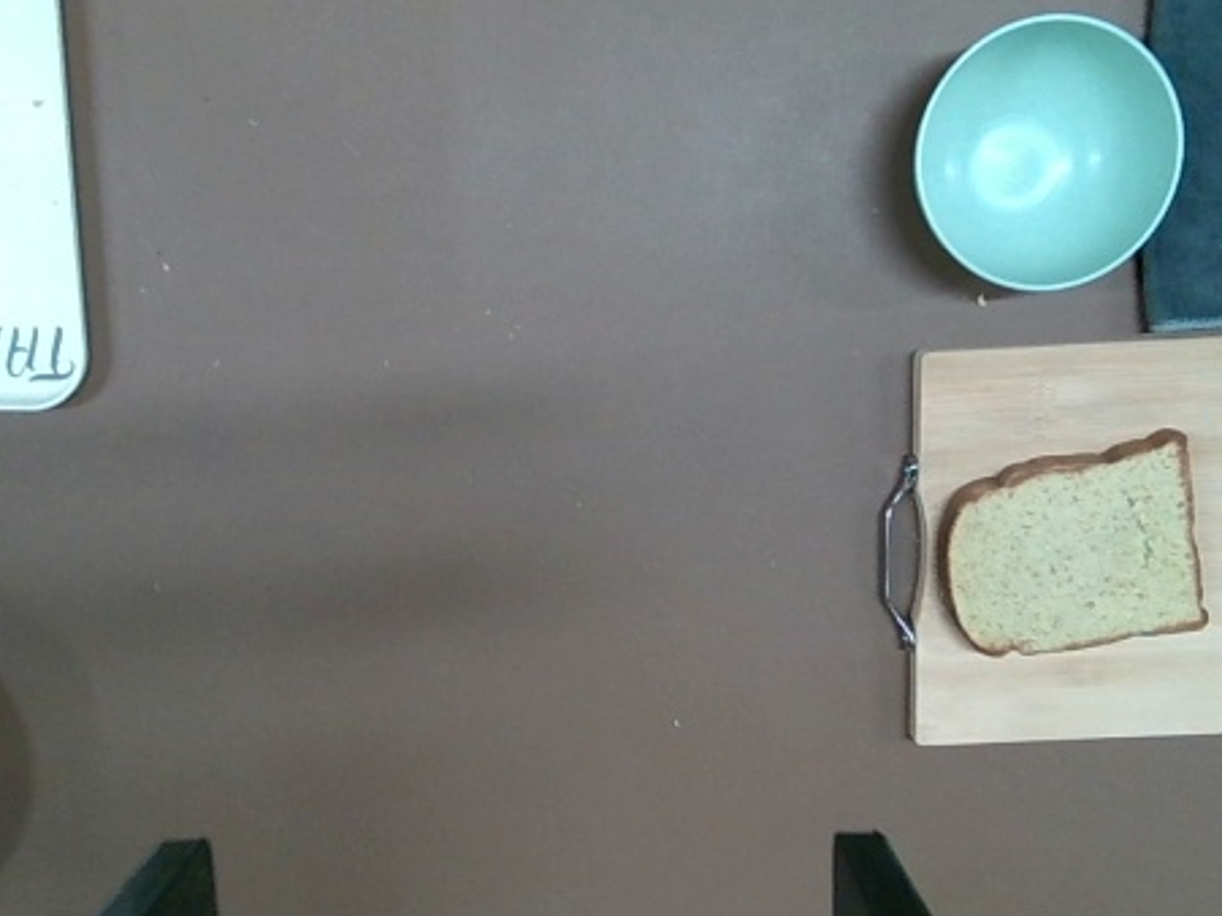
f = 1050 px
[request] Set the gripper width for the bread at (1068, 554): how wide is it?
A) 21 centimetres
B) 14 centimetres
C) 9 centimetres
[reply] B
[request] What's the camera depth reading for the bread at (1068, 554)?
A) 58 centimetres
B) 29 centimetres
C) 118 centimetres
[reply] A
